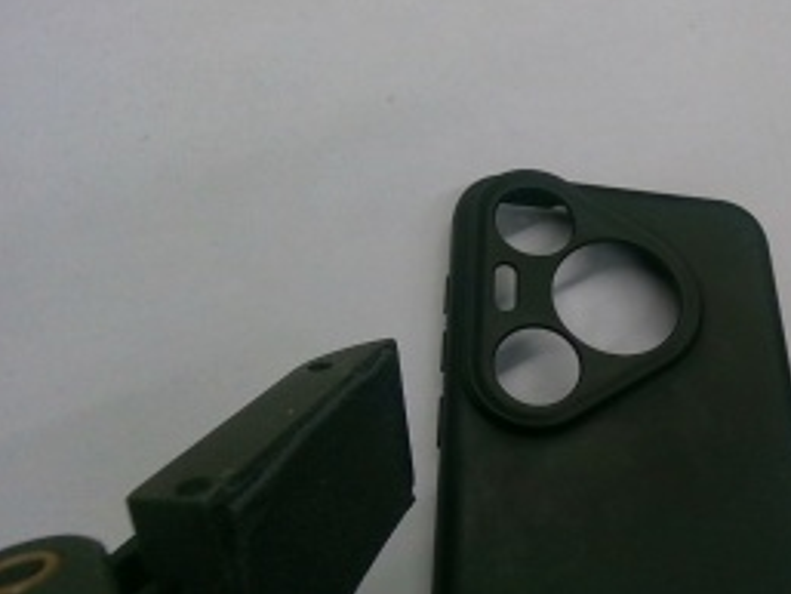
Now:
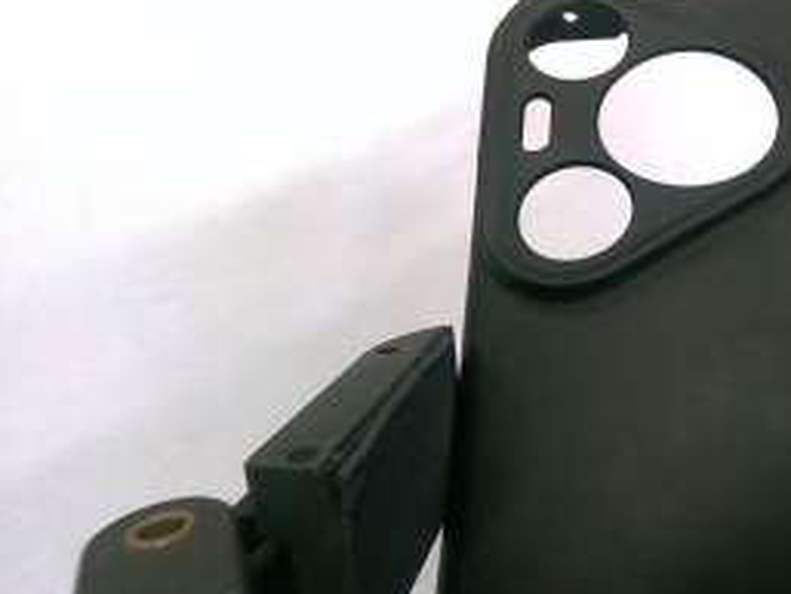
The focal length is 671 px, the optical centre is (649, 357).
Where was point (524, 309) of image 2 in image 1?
moved
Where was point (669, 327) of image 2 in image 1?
moved
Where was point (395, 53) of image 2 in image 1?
[776, 58]
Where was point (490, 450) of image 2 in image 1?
moved
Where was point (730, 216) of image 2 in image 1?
moved
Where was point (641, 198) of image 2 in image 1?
moved
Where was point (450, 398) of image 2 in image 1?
on the gripper
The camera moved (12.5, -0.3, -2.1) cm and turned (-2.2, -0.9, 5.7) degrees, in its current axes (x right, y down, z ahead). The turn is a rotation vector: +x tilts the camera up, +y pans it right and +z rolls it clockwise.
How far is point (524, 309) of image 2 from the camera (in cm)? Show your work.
Same point in image 1: it moved, so can't triangulate
Estimated depth ≈ 10.1 cm
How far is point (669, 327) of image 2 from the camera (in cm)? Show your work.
Same point in image 1: it moved, so can't triangulate
Estimated depth ≈ 9.8 cm
